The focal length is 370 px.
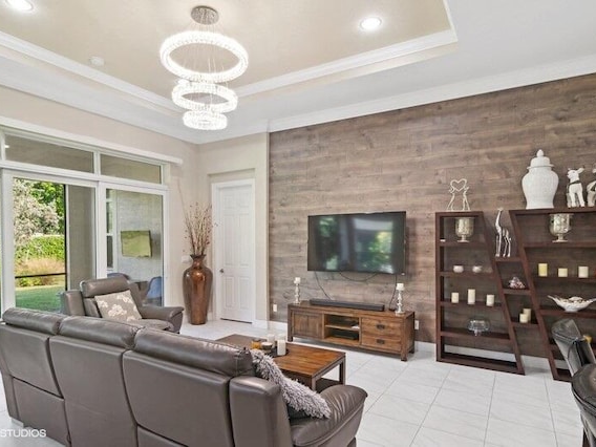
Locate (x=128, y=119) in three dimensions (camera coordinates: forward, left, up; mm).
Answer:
(5153, 2361, 1454)

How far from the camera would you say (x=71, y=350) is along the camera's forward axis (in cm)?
210

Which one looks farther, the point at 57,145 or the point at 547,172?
the point at 57,145

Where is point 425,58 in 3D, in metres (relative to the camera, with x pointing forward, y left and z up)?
(3.72, -1.26, 1.63)

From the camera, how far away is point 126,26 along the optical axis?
341 centimetres

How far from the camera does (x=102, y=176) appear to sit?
4.93 m

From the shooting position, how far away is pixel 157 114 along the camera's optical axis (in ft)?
17.3

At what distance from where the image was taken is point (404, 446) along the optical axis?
8.25 ft

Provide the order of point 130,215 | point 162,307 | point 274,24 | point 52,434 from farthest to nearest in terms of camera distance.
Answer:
point 130,215 > point 162,307 > point 274,24 > point 52,434

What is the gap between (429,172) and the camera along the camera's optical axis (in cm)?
451

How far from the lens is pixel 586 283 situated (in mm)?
3714

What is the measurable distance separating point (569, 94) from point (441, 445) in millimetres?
3557

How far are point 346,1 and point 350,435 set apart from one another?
3161 mm

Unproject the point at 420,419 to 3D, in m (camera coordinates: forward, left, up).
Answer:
(2.89, -0.94, -1.51)

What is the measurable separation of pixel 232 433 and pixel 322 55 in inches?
144

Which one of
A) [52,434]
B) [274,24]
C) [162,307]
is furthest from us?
[162,307]

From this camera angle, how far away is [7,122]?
3.89m

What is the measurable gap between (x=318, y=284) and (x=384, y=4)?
346cm

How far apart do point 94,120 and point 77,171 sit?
721mm

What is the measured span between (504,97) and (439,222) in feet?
5.04

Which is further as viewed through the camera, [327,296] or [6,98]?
[327,296]

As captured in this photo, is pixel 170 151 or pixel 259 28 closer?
pixel 259 28

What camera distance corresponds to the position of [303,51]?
12.8ft
